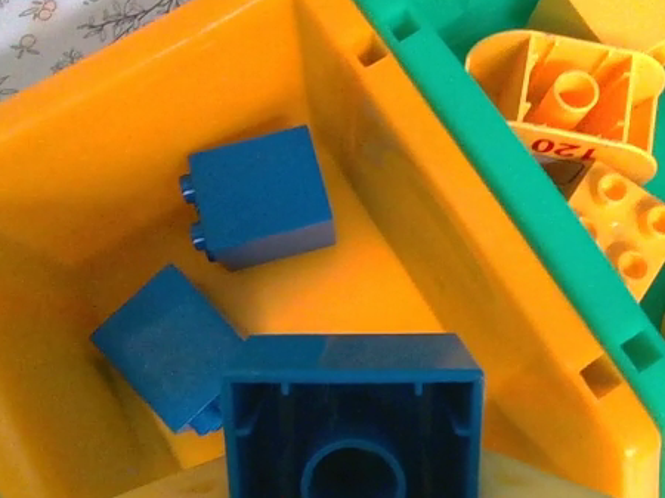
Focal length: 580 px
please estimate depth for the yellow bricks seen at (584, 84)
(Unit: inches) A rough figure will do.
7 inches

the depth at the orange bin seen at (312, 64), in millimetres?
161 millimetres

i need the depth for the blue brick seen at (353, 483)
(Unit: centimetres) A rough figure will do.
8 centimetres

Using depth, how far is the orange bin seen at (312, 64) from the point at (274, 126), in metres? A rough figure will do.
0.04 metres

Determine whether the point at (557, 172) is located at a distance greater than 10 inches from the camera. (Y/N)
N

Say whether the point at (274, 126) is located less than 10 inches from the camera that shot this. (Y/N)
Y

